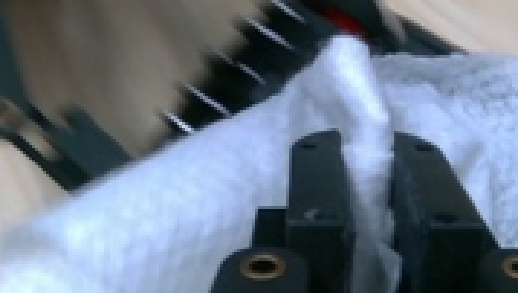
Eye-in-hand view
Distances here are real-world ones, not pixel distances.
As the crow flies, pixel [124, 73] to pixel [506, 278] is 15.0 centimeters.
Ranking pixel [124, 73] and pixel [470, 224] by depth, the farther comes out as pixel [124, 73].
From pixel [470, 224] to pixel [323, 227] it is 1.8 centimeters.
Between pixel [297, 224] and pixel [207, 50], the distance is 12.9 centimeters.
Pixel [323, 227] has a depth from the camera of 6.8 centimeters.
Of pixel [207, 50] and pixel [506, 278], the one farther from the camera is pixel [207, 50].
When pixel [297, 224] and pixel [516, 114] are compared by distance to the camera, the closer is pixel [297, 224].
